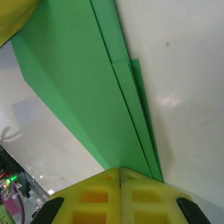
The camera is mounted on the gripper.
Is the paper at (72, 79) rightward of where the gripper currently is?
no
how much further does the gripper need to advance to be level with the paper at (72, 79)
18 millimeters
